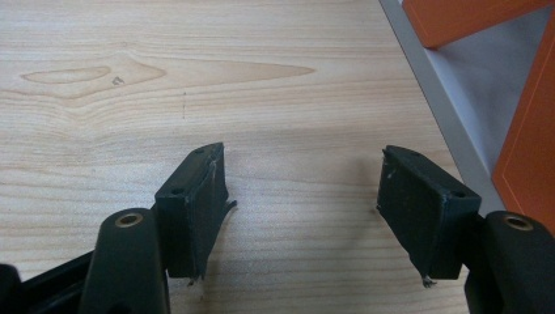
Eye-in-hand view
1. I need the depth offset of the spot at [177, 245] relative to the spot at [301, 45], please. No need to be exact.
-0.09 meters
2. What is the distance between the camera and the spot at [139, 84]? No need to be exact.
0.13 meters
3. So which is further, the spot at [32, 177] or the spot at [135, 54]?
The spot at [135, 54]
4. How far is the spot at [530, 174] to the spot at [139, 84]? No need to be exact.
0.16 meters
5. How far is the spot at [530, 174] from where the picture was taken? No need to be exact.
0.09 meters
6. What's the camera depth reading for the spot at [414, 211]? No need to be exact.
0.08 meters
